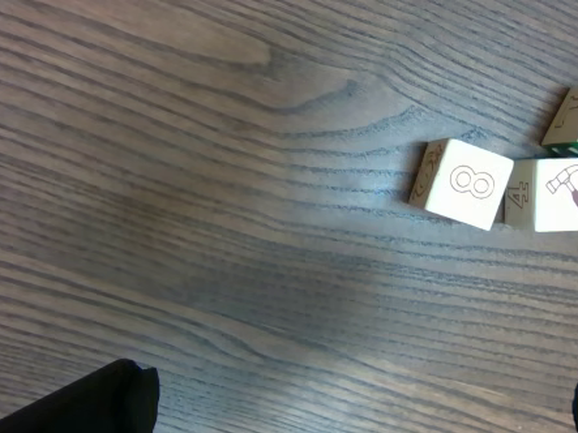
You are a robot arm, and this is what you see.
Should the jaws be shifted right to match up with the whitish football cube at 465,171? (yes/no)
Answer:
yes
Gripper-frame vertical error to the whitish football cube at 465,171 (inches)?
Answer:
Shift 0.8 inches up.
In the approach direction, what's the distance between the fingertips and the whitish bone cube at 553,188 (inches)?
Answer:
3.9 inches more.
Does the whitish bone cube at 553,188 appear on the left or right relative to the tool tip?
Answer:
Pretty sure it's right.
